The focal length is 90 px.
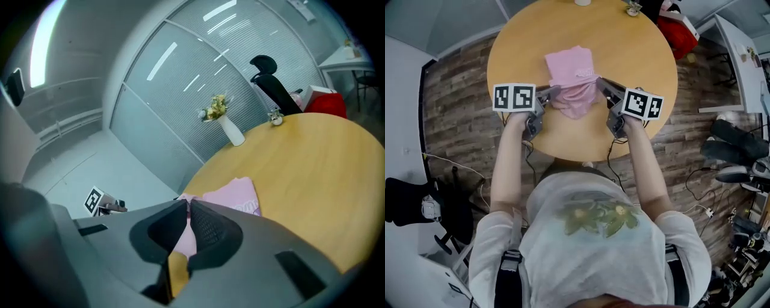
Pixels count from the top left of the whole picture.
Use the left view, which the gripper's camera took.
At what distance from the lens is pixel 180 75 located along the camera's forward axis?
0.850 m

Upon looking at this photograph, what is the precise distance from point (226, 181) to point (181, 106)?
3.326ft

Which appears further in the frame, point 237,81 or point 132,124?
point 132,124

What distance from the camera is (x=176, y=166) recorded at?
158.7 centimetres

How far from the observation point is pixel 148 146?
152.9 cm

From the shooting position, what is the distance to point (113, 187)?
1.276 m

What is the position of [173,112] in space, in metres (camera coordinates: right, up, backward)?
(-0.218, 0.576, -1.113)

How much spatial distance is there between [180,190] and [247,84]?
2.106m

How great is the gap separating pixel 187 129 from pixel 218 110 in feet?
2.375

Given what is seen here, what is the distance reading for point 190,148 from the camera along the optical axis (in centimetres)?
132.6

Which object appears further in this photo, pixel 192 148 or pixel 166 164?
pixel 166 164

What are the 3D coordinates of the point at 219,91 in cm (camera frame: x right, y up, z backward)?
(32.1, 71.6, -84.9)

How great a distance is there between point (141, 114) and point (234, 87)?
132.2cm

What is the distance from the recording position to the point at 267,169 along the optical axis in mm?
291

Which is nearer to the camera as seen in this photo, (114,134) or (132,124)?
(132,124)

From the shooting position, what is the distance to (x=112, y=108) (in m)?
1.307

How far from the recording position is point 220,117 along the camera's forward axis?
54.1cm
